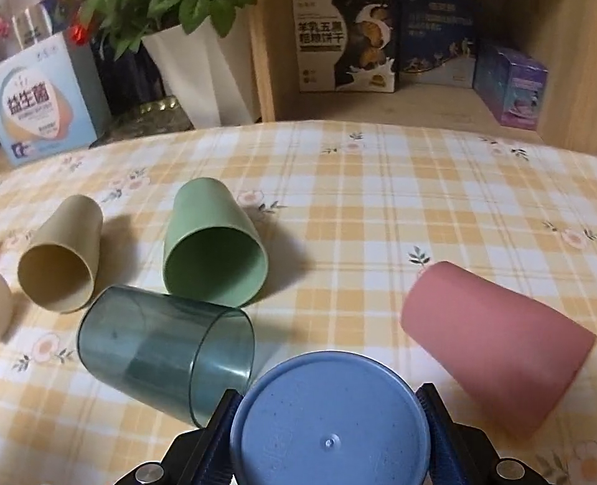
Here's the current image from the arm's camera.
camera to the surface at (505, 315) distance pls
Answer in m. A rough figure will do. 0.17 m
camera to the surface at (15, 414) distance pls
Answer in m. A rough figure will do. 0.21 m
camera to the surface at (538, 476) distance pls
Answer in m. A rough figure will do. 0.06 m
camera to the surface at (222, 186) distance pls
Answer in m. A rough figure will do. 0.31 m
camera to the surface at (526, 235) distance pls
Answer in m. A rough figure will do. 0.31 m
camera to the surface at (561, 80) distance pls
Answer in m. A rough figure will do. 0.42 m
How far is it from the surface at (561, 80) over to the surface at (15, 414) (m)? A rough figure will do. 0.72 m
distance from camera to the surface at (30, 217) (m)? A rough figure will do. 0.42 m
